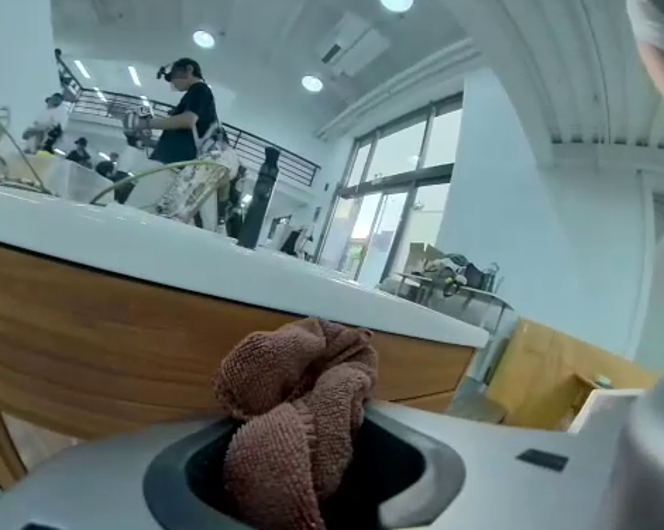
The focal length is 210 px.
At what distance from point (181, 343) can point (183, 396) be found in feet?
0.11

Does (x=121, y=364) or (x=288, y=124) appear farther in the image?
(x=288, y=124)

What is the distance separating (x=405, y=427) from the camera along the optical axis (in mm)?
66

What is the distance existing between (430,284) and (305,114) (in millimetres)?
5194

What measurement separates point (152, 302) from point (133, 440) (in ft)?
0.20

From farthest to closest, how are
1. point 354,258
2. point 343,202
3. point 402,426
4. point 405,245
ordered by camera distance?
point 343,202
point 354,258
point 405,245
point 402,426

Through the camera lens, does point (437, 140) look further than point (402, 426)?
Yes

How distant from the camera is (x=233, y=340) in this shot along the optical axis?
0.322 feet

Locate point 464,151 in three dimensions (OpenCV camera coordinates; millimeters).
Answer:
(1878, -1621, 2714)

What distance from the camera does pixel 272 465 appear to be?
55 mm

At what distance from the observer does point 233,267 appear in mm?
95

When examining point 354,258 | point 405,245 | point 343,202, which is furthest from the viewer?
point 343,202

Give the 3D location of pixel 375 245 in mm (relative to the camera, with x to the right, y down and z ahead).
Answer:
(800, -353, 3949)

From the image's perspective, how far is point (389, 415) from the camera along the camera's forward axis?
0.244 feet

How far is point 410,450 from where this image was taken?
0.06 meters

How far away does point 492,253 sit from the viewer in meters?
2.07

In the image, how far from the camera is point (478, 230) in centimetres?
227.6

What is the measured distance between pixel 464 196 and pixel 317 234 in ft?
10.38

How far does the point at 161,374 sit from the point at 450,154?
13.543ft

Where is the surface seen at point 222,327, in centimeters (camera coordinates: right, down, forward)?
(-5.5, 3.1, 9.5)

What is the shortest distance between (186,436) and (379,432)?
75mm

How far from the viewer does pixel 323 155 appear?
215.01 inches

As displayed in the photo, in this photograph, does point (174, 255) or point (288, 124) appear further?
point (288, 124)
